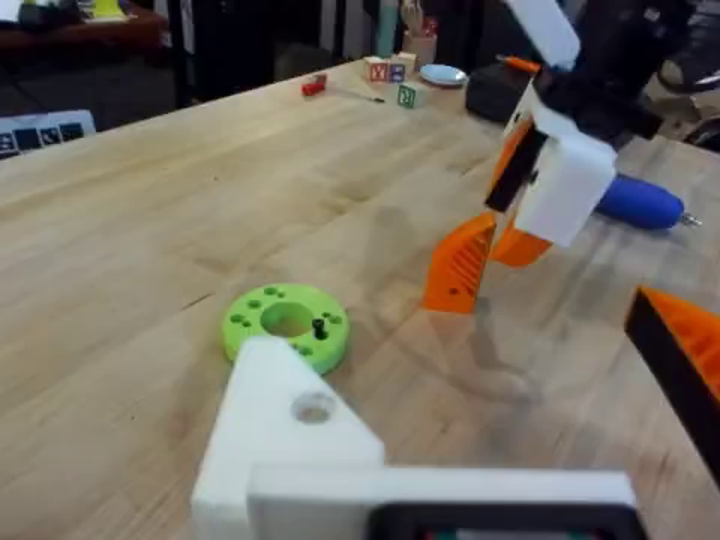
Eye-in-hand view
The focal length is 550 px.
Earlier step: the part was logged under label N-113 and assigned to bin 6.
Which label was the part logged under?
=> The part was logged under label N-113.
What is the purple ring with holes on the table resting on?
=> The ring with holes is bright green, not purple, and it rests on a light wooden tabletop.
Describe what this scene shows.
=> A light wooden table holds a green ring with holes, with white and orange robot parts above and around it. A blue tool with a metal tip lies on the right. Letter blocks, a small dish and other items sit toward the far end of the table.
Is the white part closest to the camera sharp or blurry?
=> Blurry
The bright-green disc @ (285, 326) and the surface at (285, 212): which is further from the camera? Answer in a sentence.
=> The more distant is the surface at (285, 212).
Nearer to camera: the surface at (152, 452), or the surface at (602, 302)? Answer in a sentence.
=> The surface at (152, 452) is closest.
